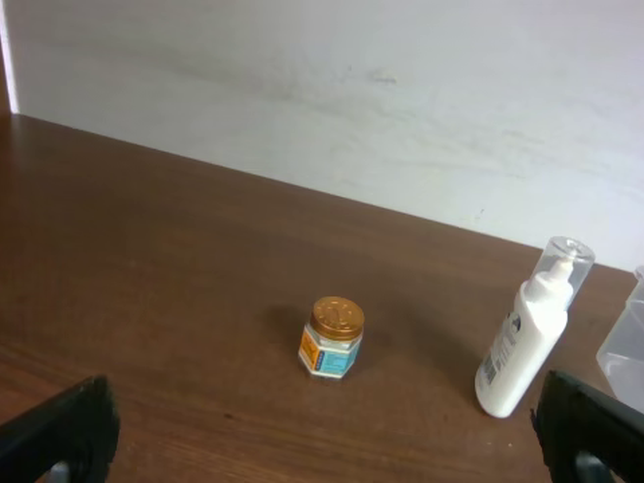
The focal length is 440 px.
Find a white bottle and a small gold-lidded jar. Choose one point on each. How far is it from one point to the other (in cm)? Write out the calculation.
White bottle: at (534, 324), depth ≈ 28.1 cm
Small gold-lidded jar: at (332, 337), depth ≈ 30.2 cm
Gap in the image plane ≈ 13.2 cm
Depth gap = 30.2 - 28.1 = 2.1 cm
Total distance = √(gap in the image plane² + depth gap²) = √(13.2² + 2.1²) = 13.4 cm
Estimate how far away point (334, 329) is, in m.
0.301
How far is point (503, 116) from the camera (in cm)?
55.0
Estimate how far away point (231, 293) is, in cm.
39.0
